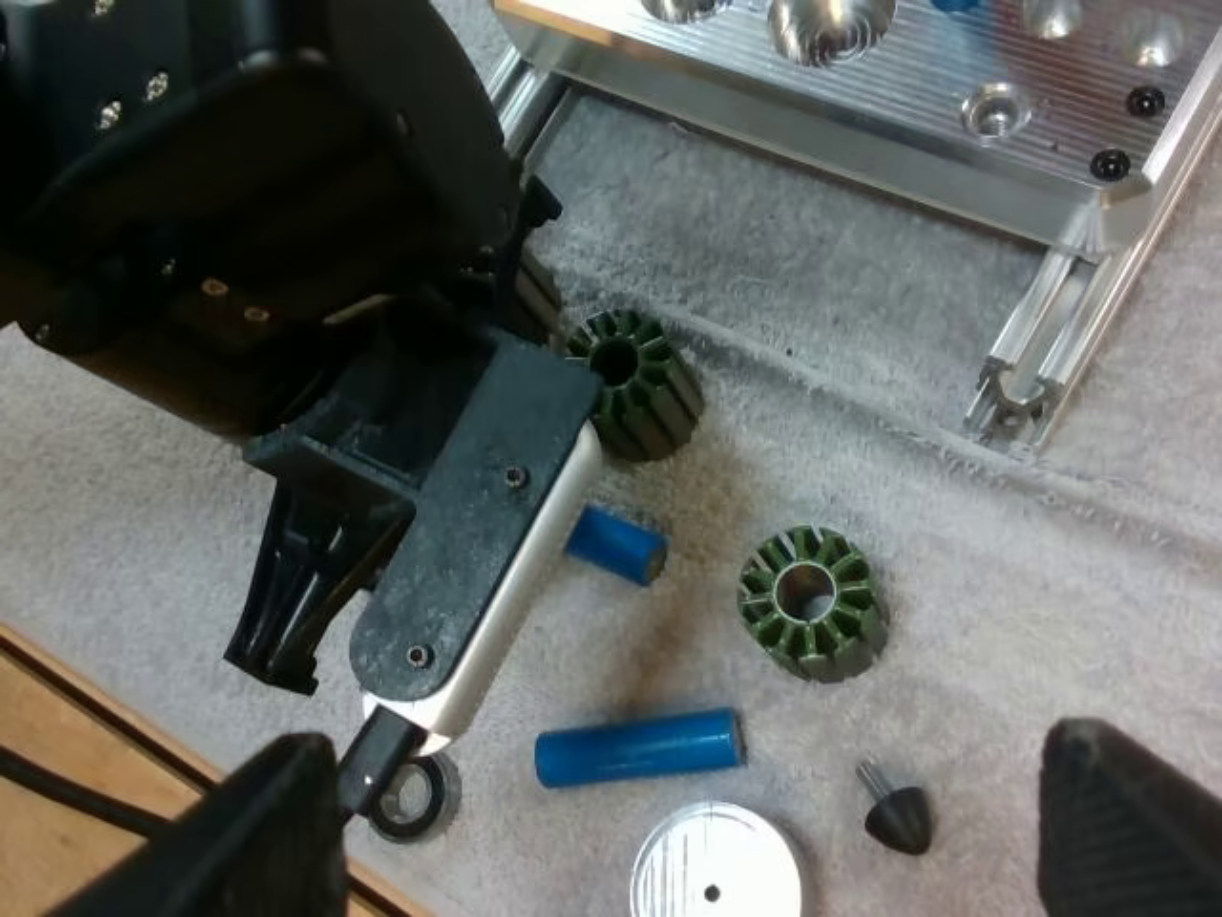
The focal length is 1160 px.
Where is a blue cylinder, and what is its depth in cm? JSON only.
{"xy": [690, 744], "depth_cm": 34.9}
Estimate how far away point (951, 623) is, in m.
0.350
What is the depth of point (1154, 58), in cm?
32.8
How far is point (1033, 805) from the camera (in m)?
0.328
